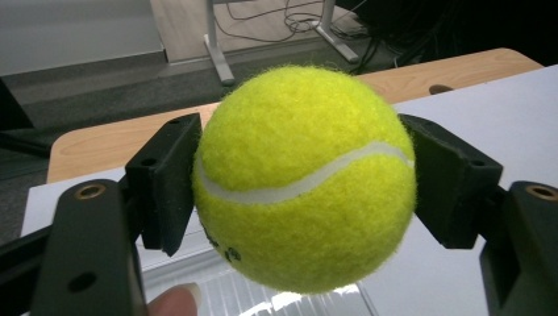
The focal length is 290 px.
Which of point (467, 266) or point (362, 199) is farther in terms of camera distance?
point (467, 266)

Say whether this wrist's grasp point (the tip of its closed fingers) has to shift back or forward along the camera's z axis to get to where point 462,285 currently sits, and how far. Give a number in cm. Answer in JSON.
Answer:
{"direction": "forward", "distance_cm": 12.7}

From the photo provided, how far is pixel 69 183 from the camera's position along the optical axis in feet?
0.91

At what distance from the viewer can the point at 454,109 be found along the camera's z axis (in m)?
0.39

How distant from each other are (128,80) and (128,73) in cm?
7.3

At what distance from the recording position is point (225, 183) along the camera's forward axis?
7.7 cm

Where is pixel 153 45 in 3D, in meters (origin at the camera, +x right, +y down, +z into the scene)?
(-0.690, -0.619, 1.558)

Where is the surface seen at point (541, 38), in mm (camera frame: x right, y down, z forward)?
(977, -445, 1058)

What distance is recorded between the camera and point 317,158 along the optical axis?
0.07 metres

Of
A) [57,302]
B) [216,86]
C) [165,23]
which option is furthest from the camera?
[165,23]

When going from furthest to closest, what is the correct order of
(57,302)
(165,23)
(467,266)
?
1. (165,23)
2. (467,266)
3. (57,302)

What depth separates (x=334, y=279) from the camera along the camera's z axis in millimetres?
76

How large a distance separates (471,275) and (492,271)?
21.4 cm

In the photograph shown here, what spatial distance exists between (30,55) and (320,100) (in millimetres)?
1874

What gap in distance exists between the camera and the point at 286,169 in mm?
69

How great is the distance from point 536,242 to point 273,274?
5.9 centimetres

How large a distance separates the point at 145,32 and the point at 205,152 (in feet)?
5.60

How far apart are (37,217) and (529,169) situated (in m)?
0.51

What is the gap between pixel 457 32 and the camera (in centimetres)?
132.8

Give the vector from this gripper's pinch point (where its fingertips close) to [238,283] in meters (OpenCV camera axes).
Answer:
(-0.036, 0.103, 0.115)

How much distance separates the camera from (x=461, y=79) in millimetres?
484

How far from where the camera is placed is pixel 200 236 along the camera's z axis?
0.24 m

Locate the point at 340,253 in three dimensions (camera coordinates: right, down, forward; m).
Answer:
(0.015, 0.024, 0.072)

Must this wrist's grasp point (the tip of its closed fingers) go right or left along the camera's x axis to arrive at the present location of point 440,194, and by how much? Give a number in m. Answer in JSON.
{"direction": "right", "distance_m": 0.045}

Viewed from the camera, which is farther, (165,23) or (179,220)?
(165,23)

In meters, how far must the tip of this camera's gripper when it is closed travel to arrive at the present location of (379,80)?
0.41
